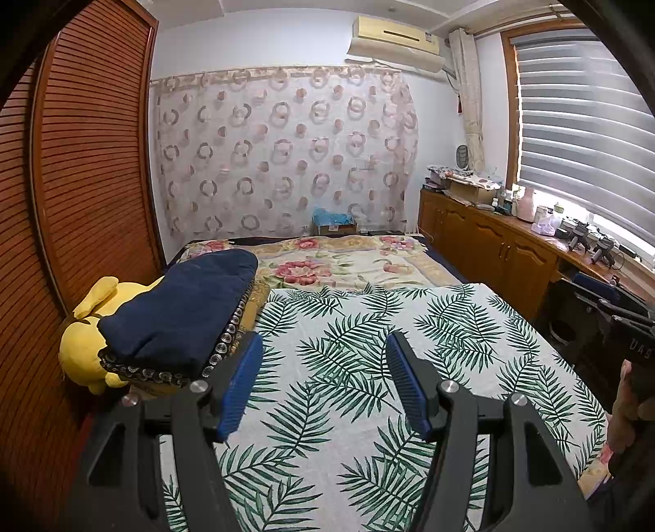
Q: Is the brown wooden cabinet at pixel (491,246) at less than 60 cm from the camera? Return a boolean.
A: false
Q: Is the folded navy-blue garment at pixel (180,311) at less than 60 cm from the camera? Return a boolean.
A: true
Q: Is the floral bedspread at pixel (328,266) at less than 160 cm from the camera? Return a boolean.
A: true
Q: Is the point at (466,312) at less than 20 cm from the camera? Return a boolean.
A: false
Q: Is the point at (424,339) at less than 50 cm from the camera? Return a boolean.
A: true
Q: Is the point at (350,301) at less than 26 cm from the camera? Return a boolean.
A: false
